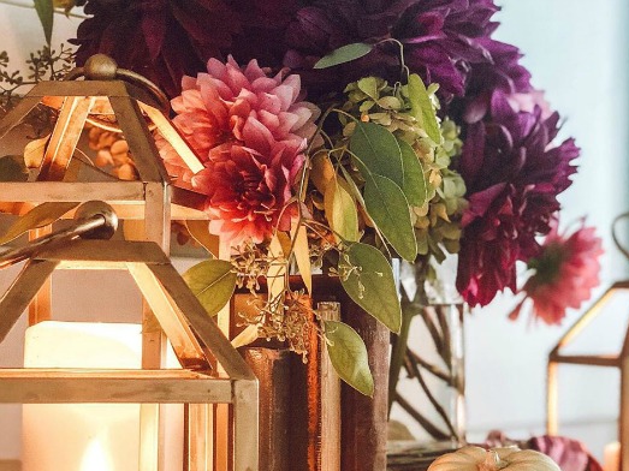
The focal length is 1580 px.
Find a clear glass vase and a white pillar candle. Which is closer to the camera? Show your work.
Clear glass vase: pixel (427, 362), depth: about 96.8 cm
White pillar candle: pixel (79, 419), depth: about 77.8 cm
Compare the depths: 77.8 < 96.8
Answer: white pillar candle
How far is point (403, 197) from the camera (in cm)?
75.6
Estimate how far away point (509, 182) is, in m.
0.919
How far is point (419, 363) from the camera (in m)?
0.967
